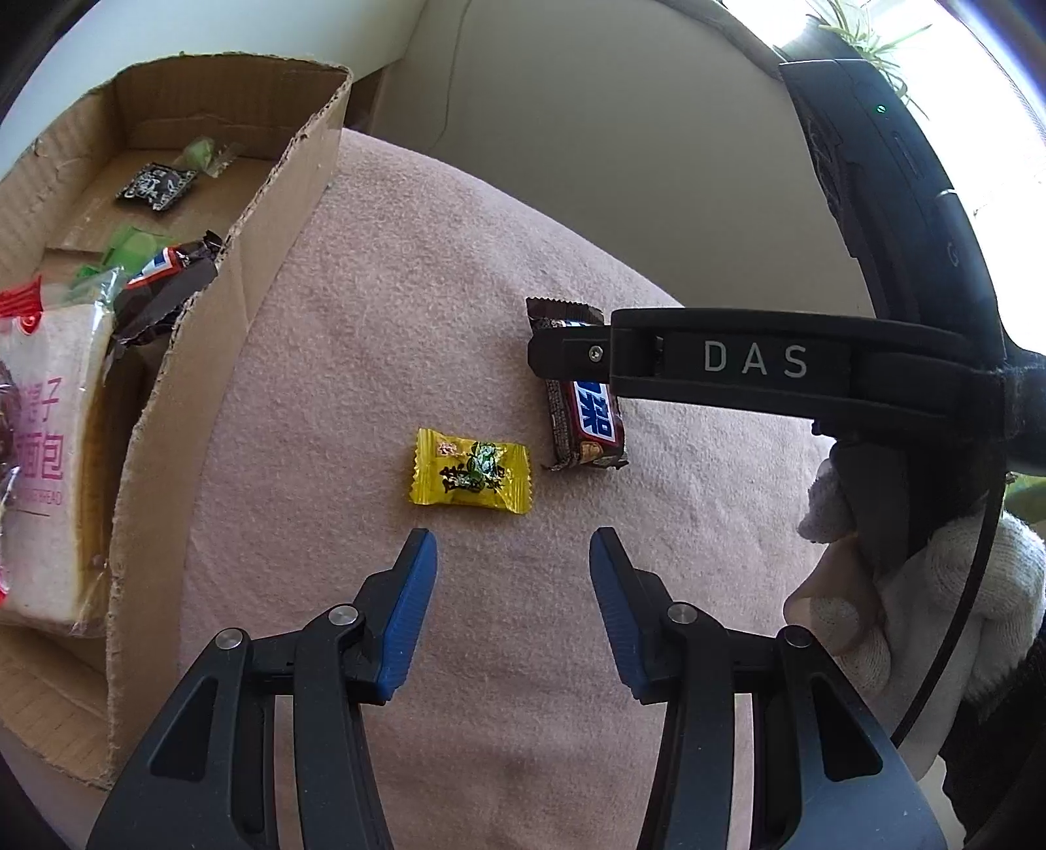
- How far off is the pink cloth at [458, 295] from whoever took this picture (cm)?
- 16.5 cm
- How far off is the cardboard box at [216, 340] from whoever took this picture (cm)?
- 8.8 cm
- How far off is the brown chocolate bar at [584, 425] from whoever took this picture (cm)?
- 15.3 cm
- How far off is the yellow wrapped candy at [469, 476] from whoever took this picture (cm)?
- 14.0 cm
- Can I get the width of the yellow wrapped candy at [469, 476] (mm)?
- 24 mm
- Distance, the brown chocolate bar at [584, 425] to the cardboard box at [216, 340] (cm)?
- 13.0 cm
